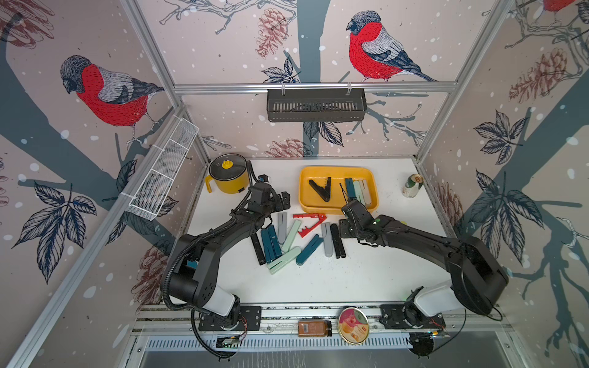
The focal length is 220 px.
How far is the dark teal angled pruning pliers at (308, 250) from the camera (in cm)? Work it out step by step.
Physical span: about 13.6 cm
Endpoints: (298, 264), (319, 237)
Span in pixels = sqrt((319 - 298)^2 + (264 - 237)^2) = 34 px
Distance = focal length * physical span / span in pixels = 220 * 13.6 / 34 = 88.0 cm
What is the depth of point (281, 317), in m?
0.761
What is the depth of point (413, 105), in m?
1.039
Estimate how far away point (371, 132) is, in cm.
116.4
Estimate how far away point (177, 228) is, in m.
1.010
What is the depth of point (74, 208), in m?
0.564
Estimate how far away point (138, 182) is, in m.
0.695
